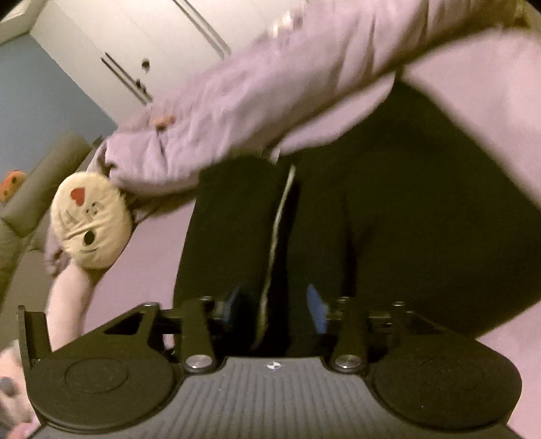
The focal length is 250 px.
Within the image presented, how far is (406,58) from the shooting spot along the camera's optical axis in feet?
1.193

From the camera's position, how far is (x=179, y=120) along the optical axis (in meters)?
0.891

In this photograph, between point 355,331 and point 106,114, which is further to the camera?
point 106,114

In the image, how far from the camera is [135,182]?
52.7 cm

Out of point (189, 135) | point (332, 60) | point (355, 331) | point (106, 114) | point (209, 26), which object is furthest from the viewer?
point (106, 114)

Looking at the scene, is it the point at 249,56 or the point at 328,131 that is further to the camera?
the point at 249,56

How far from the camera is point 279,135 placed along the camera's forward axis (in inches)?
17.22

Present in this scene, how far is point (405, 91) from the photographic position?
22.3 cm

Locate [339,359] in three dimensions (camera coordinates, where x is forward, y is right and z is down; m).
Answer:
(0.057, 0.017, 0.034)

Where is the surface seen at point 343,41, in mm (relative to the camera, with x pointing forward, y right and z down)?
(349, 124, -336)

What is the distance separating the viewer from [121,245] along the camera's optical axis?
24.51 inches

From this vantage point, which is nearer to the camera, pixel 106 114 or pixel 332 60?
pixel 332 60

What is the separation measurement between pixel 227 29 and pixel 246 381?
2075mm

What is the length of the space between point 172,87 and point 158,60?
0.281 metres

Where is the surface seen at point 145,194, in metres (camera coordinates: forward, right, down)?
(0.580, -0.327, -0.087)

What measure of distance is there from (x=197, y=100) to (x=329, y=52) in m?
0.577

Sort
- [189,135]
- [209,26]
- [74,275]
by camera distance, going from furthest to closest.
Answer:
[209,26] → [74,275] → [189,135]

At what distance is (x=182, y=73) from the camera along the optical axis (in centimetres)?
166.7

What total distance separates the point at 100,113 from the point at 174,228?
2207 mm

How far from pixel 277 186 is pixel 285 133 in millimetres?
252

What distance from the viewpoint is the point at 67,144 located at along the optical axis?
46.73 inches

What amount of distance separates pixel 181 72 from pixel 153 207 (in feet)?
5.348

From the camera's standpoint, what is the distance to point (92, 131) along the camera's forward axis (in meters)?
1.667
